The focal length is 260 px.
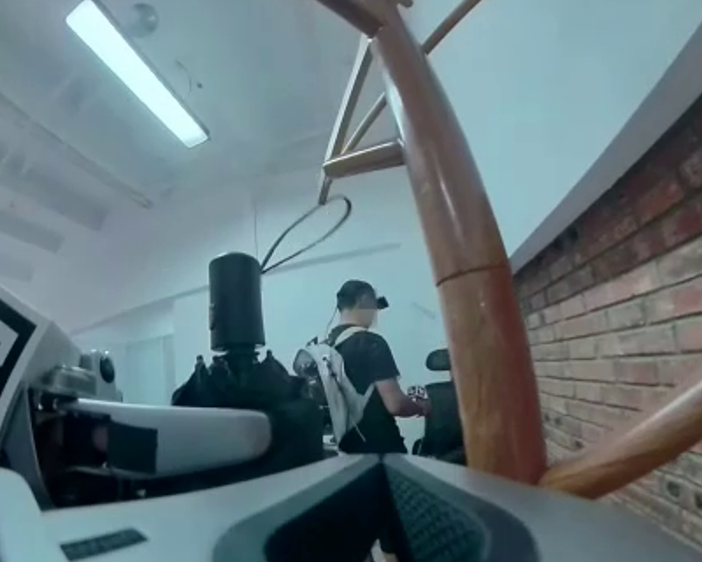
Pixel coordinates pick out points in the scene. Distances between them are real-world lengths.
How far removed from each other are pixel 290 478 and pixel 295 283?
2.144 metres

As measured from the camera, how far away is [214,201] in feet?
8.588

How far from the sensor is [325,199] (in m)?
0.370

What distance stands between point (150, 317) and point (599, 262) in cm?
343.6

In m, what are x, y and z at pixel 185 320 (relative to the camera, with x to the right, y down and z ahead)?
(-1.595, 0.334, 2.337)

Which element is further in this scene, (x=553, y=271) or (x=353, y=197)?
(x=353, y=197)

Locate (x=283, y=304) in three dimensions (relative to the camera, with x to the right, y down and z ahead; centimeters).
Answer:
(-55.2, 18.5, 213.8)

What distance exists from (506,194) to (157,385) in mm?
3213

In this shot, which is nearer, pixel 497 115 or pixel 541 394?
pixel 497 115

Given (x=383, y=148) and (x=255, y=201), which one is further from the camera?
(x=255, y=201)

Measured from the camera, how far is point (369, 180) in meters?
2.338

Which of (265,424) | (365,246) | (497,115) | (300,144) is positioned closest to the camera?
(265,424)

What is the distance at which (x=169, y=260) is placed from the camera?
2.546m

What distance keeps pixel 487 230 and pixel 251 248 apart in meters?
2.456

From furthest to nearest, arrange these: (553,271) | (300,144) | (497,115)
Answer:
(300,144), (553,271), (497,115)

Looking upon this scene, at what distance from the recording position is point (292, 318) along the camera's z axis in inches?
82.22

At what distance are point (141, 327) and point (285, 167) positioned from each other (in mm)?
2274

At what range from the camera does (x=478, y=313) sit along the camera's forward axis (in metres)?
0.090

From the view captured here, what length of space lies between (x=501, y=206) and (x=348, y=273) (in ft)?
4.988

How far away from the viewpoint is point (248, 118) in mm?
2092

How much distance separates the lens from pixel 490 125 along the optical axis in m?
0.614

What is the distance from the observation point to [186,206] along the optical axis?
2693 mm

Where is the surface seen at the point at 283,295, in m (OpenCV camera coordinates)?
(-0.555, 0.115, 2.160)
